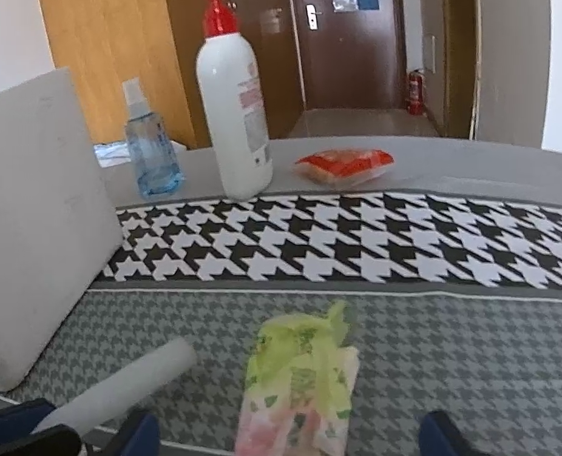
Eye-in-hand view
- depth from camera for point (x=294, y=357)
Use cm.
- 13.4 cm
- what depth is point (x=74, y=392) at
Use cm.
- 16.9 cm
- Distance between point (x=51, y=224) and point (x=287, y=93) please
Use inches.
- 118.7 in
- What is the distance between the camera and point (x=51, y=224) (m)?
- 0.218 m
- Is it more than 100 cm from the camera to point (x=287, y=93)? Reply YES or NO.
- YES
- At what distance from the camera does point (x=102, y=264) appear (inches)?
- 10.7 in
